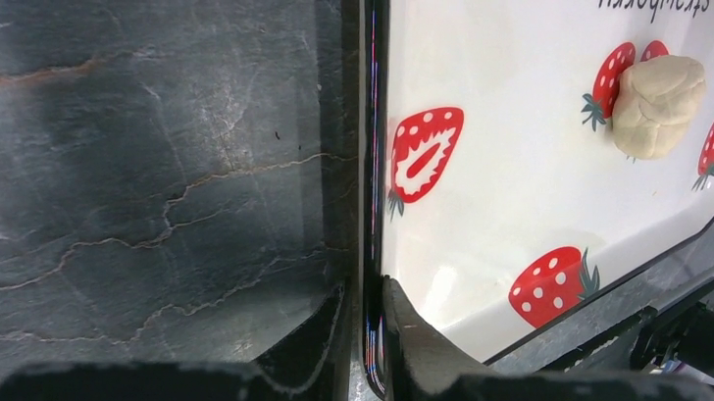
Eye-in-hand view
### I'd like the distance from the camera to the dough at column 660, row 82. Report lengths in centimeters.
19.1 centimeters, roughly.

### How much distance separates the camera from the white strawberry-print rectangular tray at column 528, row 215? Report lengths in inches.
Somewhere near 8.0 inches.

